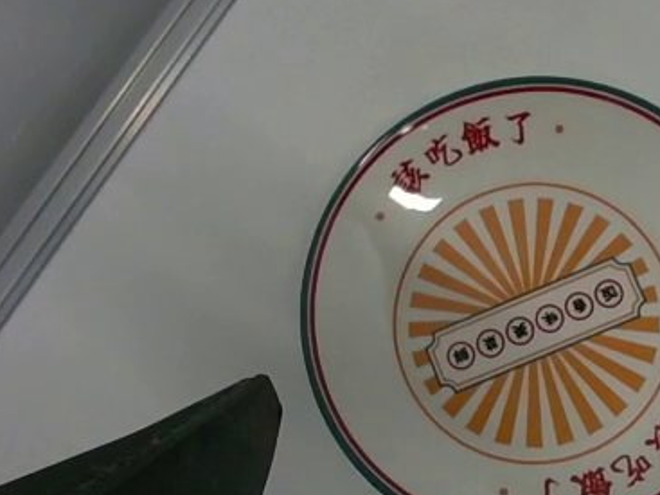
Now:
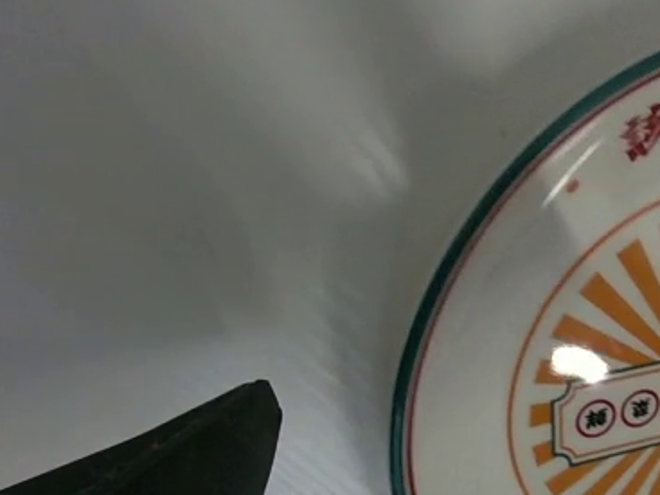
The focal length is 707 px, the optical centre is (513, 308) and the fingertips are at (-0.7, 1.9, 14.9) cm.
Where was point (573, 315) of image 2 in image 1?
[419, 291]
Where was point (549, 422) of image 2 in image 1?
[429, 362]
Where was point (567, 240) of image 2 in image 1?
[394, 249]
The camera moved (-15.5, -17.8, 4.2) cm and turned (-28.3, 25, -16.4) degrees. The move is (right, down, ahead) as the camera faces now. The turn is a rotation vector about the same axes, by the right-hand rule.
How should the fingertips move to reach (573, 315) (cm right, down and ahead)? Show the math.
Same point in image 1: (419, 291)
Lens distortion: small
Corrected for the turn = (419, 291) rotated by (28.3, -25, 16.4) degrees = (82, -235)
Shift in y = -235 - 315 = -550 px
Pixels from centre = -235 - 308 = -543 px
Depth = (focal length * move down - pixels from centre * move ahead) / shift = (707 * (-17.8) - (-543) * 4.2) / (-550) = (-12584.6 - (-2280.6)) / (-550) = -10304 / (-550) = 18.7 cm
Right of the camera = (x - centre x) * depth / focal length = (573 - 513) * 18.7 / 707 = 1.6 cm
Down from the camera = (y - centre y) * depth / focal length = (315 - 308) * 18.7 / 707 = 0.2 cm
From the fingertips = (right, down, depth) - fingertips = (1.6, 0.2, 18.7) - (-0.7, 1.9, 14.9) = (2.3, -1.7, 3.8) cm
Between the fingers? no
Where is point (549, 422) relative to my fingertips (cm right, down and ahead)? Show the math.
Same point in image 1: (429, 362)
Lens distortion: small
Corrected for the turn = (429, 362) rotated by (28.3, -25, 16.4) degrees = (86, -123)
Shift in y = -123 - 422 = -545 px
Pixels from centre = -123 - 308 = -431 px
Depth = (focal length * move down - pixels from centre * move ahead) / shift = (707 * (-17.8) - (-431) * 4.2) / (-545) = (-12584.6 - (-1810.2)) / (-545) = -10774.4 / (-545) = 19.8 cm
Right of the camera = (x - centre x) * depth / focal length = (549 - 513) * 19.8 / 707 = 1.0 cm
Down from the camera = (y - centre y) * depth / focal length = (422 - 308) * 19.8 / 707 = 3.2 cm
From the fingertips = (right, down, depth) - fingertips = (1.0, 3.2, 19.8) - (-0.7, 1.9, 14.9) = (1.7, 1.3, 4.9) cm
Between the fingers? no
